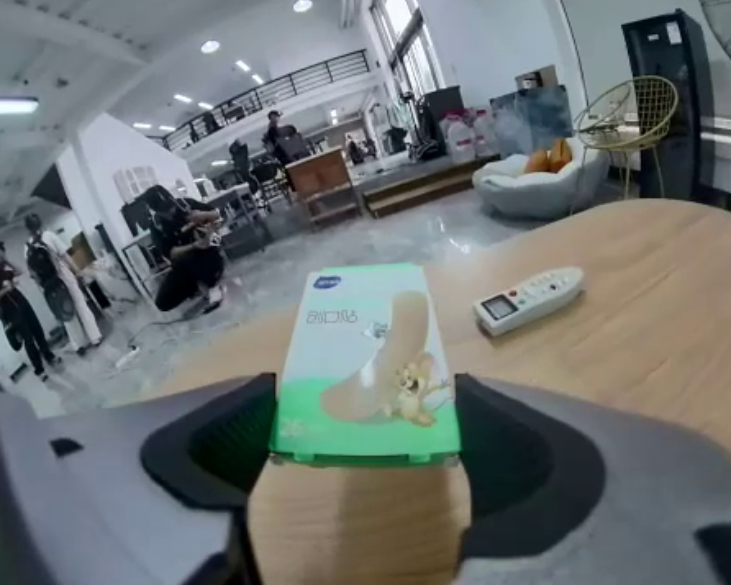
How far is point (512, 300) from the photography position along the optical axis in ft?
0.724

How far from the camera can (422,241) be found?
5.187 feet

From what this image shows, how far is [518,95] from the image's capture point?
4.564 ft

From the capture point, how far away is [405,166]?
2.829m

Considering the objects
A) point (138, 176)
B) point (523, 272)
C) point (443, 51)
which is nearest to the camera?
point (523, 272)

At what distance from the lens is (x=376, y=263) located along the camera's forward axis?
5.063 feet

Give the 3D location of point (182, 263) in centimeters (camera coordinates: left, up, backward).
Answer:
(137.7, 18.5, -159.0)

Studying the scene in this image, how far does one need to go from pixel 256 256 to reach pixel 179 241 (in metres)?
1.055

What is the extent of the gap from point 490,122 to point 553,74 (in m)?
0.887

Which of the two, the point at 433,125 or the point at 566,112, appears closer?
the point at 566,112

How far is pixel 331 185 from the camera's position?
7.762 feet

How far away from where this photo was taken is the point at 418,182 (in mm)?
2484

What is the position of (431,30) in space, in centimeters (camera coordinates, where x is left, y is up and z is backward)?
(-106.2, 397.7, -244.8)

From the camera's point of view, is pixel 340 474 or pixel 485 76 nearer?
pixel 340 474

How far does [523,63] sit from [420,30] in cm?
303.4

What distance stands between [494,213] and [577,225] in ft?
4.790

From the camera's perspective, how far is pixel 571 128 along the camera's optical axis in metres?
1.490

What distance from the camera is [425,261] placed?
1353mm

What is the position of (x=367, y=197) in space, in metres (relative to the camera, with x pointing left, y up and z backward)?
(-0.028, 1.034, -2.541)

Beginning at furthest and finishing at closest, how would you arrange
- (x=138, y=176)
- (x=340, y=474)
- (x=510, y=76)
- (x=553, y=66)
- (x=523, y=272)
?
1. (x=138, y=176)
2. (x=510, y=76)
3. (x=553, y=66)
4. (x=523, y=272)
5. (x=340, y=474)

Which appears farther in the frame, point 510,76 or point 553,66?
point 510,76

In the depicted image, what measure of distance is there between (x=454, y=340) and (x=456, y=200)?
7.147 ft

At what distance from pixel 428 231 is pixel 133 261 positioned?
152.93 inches
